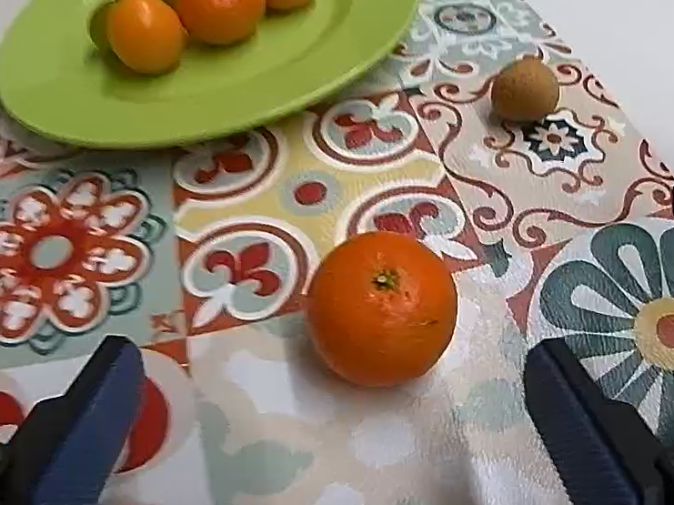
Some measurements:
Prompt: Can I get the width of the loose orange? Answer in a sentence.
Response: I'd say 4.0 centimetres.

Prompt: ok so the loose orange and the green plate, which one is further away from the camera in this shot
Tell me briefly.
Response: The green plate, by depth.

